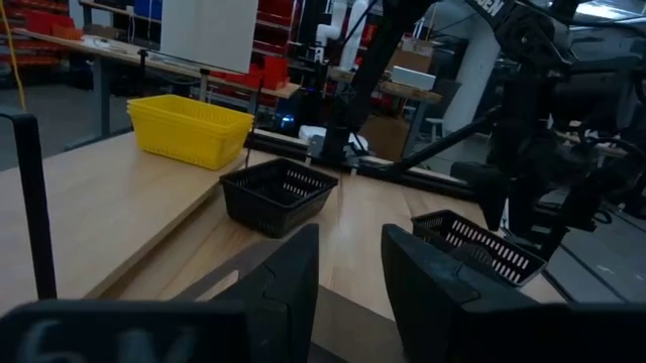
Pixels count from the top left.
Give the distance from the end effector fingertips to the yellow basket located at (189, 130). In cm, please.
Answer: 41.8cm.
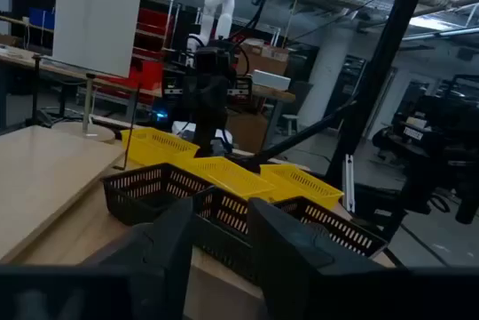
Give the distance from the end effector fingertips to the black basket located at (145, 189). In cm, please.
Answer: 41.8cm.
